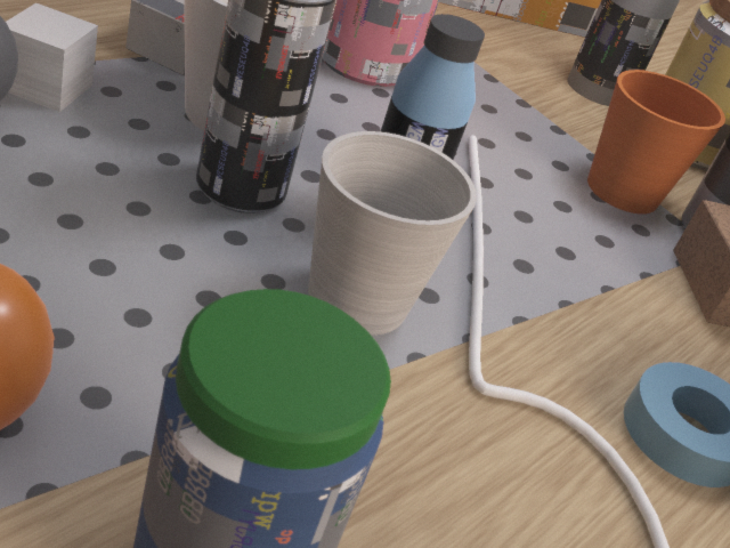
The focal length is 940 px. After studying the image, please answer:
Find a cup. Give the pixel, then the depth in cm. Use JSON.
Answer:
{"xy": [378, 244], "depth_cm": 43.1}

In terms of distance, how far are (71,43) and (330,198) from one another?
0.696ft

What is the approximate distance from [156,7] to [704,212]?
375 millimetres

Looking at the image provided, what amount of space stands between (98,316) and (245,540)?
0.19m

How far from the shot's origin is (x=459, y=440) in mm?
438

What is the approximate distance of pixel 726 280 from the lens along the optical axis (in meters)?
0.56

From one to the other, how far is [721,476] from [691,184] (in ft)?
1.01

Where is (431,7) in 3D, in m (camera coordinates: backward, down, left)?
(-0.667, -0.188, -0.047)

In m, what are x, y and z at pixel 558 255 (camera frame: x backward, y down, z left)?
(-0.582, -0.012, -0.119)

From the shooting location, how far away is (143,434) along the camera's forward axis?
391 mm

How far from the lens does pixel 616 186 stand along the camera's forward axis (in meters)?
0.64

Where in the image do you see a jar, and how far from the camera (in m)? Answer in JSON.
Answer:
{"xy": [264, 426], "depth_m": 0.254}

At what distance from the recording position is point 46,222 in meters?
0.48

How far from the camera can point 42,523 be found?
1.141 feet

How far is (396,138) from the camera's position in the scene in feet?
1.56

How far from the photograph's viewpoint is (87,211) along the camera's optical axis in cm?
49.4
